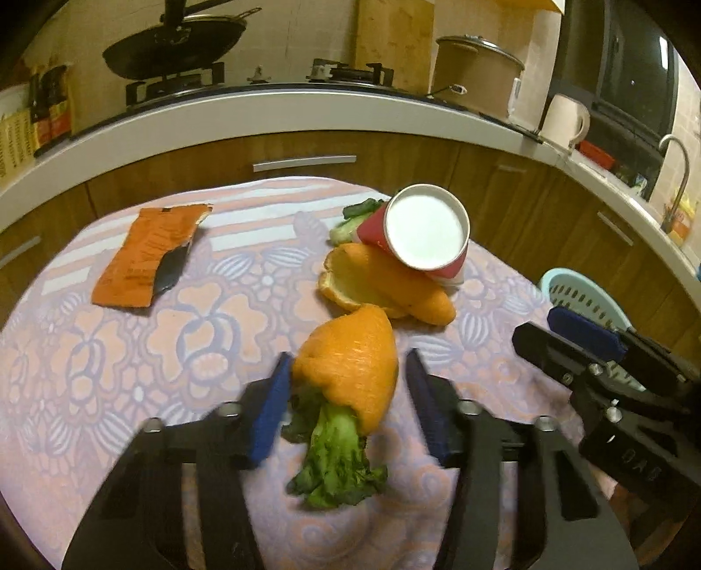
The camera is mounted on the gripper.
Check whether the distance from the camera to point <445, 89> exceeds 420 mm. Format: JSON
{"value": true}
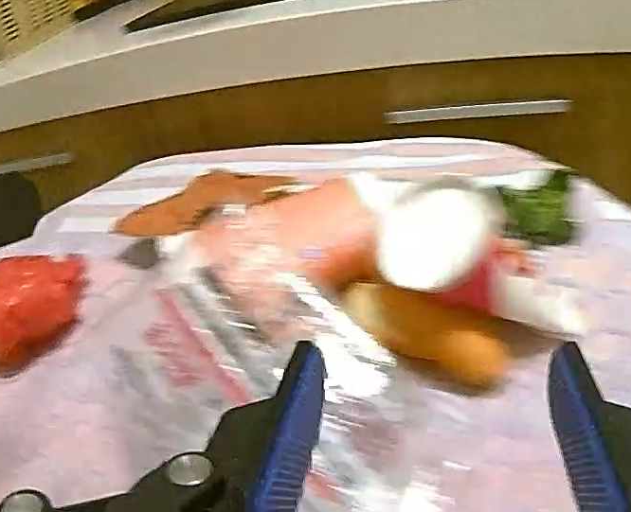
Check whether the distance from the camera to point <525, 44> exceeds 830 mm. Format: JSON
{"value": false}
